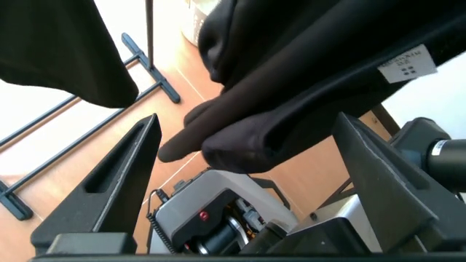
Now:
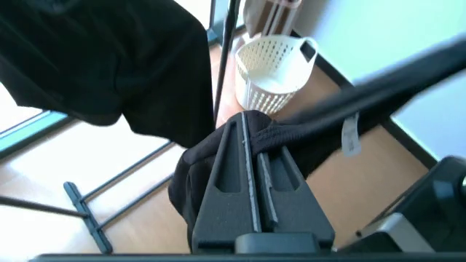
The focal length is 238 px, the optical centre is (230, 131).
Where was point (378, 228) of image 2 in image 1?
[337, 213]
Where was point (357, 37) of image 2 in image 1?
out of view
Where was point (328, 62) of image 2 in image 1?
out of view
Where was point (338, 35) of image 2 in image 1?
out of view
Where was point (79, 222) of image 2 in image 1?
out of view
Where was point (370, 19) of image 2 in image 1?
out of view
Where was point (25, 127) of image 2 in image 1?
out of view
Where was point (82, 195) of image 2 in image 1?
out of view
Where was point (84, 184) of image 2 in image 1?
out of view
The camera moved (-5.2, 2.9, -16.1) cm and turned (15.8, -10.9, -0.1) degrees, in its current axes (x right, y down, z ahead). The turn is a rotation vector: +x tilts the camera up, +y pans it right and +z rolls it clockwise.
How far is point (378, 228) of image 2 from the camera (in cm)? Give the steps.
Match in image 1: (337, 213)
Lens distortion: small
Without the rotation = (337, 213) rotated by (-15.8, 10.9, 0.1) degrees = (422, 314)
Disparity in y = 314 - 228 = 86 px
Pixels from centre = 314 - 131 = 183 px
Depth = (focal length · move down - pixels from centre · move ahead) / disparity = (238 · 2.9 - 183 · (-16.1)) / 86 = (690.2 - (-2946.3)) / 86 = 3636.5 / 86 = 42.3 cm
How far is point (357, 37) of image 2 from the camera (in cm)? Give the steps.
Match in image 1: out of view, so can't triangulate
Depth ≈ 140.6 cm
